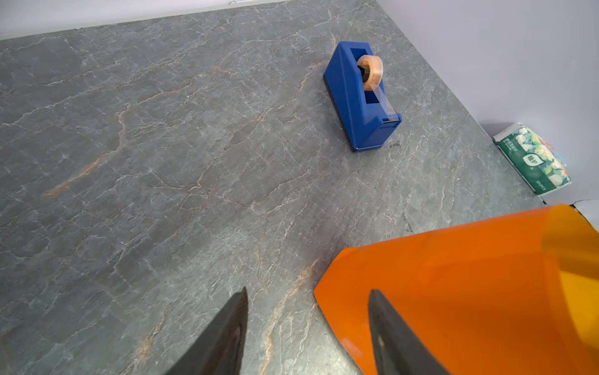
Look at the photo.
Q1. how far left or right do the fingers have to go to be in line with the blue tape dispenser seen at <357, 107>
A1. Right: 85mm

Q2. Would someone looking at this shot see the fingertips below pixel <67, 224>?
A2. Yes

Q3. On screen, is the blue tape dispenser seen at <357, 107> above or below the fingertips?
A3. Above

